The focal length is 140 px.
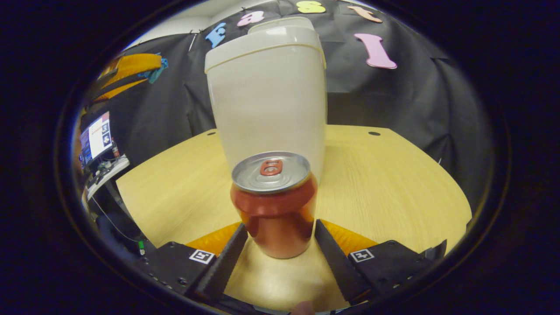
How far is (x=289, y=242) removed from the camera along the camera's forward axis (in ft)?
0.330

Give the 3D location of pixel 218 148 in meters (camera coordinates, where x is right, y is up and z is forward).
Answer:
(-0.238, 0.059, 0.485)

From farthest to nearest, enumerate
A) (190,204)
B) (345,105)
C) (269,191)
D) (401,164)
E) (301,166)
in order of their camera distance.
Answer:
(345,105) > (401,164) > (190,204) > (301,166) > (269,191)

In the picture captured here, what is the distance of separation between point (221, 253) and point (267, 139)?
0.566ft

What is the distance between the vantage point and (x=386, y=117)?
529 millimetres

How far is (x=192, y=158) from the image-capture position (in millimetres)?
425

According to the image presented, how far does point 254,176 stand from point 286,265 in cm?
11.7

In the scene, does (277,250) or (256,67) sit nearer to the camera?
(277,250)

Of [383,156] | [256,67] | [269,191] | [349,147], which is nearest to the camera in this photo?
[269,191]

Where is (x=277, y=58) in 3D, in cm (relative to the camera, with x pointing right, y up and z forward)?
(-0.6, 15.3, 13.2)

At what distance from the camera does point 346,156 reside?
336 mm

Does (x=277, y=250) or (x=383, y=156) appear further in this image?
(x=383, y=156)

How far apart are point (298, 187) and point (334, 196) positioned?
0.488 ft

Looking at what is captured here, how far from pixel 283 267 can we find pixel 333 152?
33.0 centimetres

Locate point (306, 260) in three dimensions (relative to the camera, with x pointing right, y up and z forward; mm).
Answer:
(27, -121, 114)

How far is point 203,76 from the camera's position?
0.743 meters

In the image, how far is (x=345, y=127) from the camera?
0.585m

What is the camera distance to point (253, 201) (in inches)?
3.30

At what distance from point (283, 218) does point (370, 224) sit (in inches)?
5.61

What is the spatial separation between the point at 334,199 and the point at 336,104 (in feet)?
1.909

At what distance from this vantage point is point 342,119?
2.055ft

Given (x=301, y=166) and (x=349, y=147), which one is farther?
(x=349, y=147)

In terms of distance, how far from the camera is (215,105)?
19.5 centimetres
